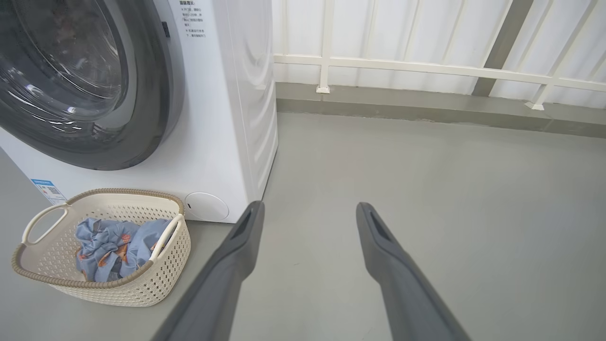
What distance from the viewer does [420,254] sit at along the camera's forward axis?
0.570m

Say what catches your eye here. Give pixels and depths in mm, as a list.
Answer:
- railing (426, 68): 1134 mm

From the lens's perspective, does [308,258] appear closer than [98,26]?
No

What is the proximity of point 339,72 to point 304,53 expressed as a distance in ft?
0.773

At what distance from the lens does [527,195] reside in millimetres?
733

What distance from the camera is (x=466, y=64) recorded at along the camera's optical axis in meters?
1.129

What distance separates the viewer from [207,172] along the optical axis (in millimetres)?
506

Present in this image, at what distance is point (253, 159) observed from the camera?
588 millimetres

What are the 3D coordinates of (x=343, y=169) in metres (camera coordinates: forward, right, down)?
(0.843, 0.147, 0.004)

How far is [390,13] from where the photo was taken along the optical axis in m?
1.047

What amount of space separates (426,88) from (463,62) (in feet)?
0.727

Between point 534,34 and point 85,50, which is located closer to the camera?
point 85,50

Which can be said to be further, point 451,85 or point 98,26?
point 451,85

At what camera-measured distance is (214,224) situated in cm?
63.5

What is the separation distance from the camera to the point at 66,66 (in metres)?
0.433

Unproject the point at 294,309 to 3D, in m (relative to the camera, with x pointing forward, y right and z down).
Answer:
(0.468, -0.015, 0.284)

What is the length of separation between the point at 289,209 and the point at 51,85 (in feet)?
1.962

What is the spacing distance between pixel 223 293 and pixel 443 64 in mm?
1376
